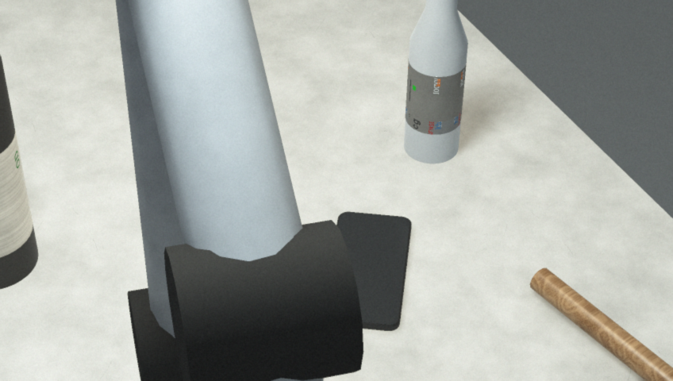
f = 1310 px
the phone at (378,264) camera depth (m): 1.3
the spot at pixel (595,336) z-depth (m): 1.2
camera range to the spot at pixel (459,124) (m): 1.4
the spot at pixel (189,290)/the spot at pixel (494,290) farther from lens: spot at pixel (494,290)
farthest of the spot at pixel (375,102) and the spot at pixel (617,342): spot at pixel (375,102)
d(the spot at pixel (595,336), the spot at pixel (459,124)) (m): 0.3
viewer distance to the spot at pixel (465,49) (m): 1.3
